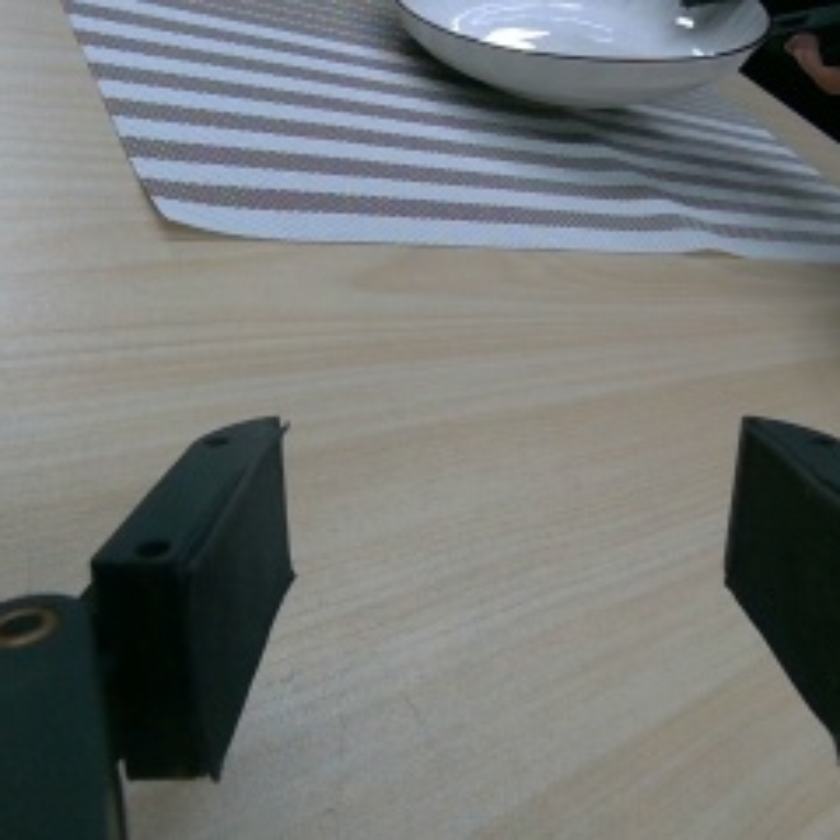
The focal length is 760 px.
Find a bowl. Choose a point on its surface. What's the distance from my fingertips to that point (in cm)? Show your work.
Where the fingertips would meet: at (516, 470), depth ≈ 11.4 cm
Bowl: at (628, 68), depth ≈ 31.8 cm
Forward = object depth − fingertip depth = 31.8 − 11.4 = 20.4 cm
Right of the fingertips ≈ 6.5 cm
Down from the fingertips ≈ -15.6 cm
Distance = √(forward² + right² + down²) = √(20.4² + 6.5² + (-15.6)²) = 26.5 cm
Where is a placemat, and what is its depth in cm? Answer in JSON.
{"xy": [306, 131], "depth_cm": 26.1}
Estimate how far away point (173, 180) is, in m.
0.210
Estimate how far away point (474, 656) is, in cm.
14.2
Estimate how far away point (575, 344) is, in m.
0.232
